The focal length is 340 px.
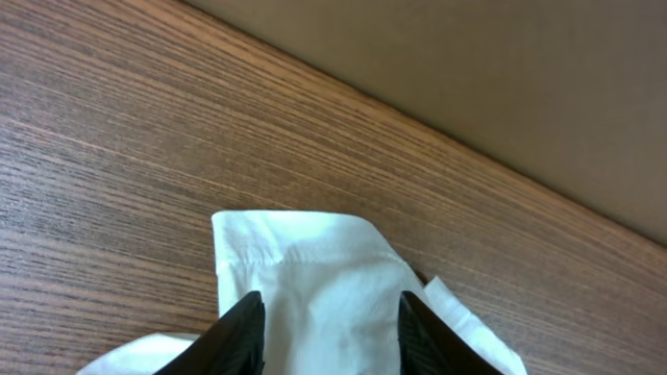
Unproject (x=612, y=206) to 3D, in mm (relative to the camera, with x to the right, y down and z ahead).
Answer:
(172, 12, 208)

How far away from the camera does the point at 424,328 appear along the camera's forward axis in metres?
0.07

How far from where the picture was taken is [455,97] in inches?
5.95

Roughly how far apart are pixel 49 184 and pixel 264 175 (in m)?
0.07

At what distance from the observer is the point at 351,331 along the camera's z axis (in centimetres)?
13.9

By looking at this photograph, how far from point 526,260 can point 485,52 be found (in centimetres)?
12.4

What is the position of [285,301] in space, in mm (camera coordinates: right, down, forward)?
(-20, 45, 134)

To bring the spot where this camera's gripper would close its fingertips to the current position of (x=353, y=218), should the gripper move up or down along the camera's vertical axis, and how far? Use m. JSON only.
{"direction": "up", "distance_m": 0.020}

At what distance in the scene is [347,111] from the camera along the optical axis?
0.16m

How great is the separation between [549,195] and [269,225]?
0.17 m

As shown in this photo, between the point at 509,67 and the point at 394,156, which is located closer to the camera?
the point at 509,67

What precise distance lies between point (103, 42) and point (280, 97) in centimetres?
7.0

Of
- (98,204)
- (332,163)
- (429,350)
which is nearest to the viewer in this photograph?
(429,350)

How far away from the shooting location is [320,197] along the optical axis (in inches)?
5.89

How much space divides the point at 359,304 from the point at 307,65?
0.361 feet

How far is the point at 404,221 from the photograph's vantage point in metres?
0.16

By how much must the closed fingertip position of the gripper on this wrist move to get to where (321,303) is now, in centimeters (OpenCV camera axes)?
(-0.4, 1.3, 4.2)

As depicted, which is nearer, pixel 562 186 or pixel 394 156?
pixel 394 156

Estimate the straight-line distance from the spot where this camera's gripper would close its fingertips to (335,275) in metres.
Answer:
0.05

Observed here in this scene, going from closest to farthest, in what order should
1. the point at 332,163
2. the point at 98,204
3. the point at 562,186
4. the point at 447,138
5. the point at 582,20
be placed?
the point at 582,20 < the point at 98,204 < the point at 332,163 < the point at 447,138 < the point at 562,186

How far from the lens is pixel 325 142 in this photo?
6.10 inches

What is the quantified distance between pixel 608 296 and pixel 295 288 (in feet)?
0.66

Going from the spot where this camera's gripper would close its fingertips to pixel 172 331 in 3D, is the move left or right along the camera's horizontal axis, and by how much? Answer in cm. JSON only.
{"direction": "left", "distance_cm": 5.7}

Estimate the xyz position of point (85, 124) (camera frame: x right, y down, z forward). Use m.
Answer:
(-0.090, -0.023, 0.121)

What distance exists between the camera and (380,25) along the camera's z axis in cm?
12.4

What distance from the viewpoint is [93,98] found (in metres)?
0.12

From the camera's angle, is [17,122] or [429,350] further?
[17,122]
